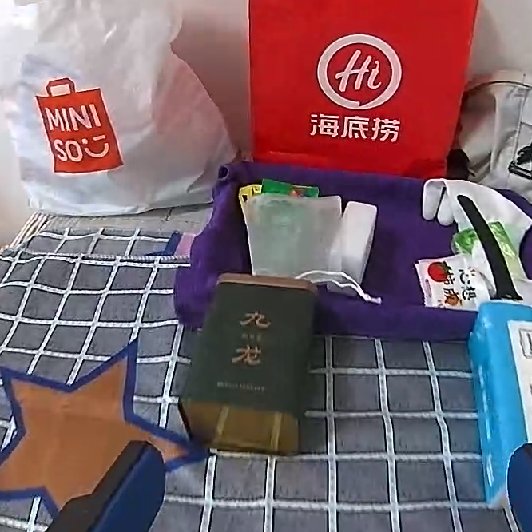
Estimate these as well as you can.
[request] Is there more horizontal room between the brown star and the left edge of the photo than between it and the right edge? Answer in JSON.
[reply] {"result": "no"}
[request] If this image were projected onto a see-through screen, is the brown star on the left or right for viewers behind the screen? Answer in JSON.
[reply] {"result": "right"}
[request] If a curtain were drawn across the photo starting from the left edge, would the white Miniso bag at column 89, row 81 be hidden before the centre is? Answer in JSON.
[reply] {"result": "yes"}
